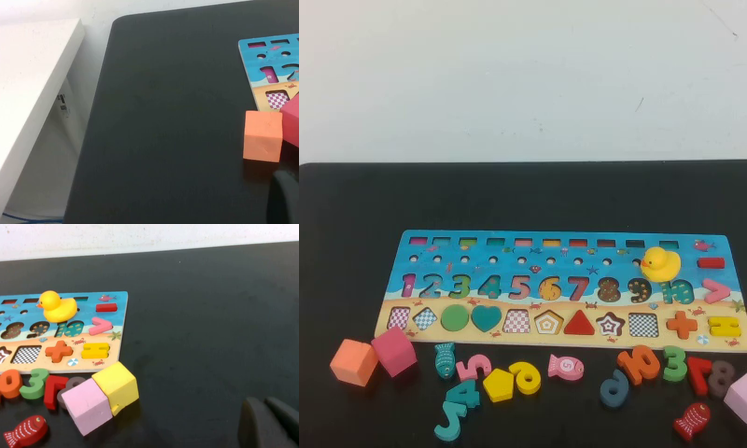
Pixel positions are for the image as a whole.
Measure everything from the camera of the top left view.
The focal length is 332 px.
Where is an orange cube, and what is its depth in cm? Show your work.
Position in the image: (263, 135)
Edge pixels: (261, 160), (264, 111)
Size in pixels = √((264 - 261)² + (160 - 111)²) = 49 px
Physical size ≈ 5.2 cm
Distance = focal length × physical size / size in pixels = 332 × 5.2 / 49 = 35.2 cm
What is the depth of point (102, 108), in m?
0.45
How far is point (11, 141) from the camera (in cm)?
41.3
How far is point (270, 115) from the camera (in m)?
0.35
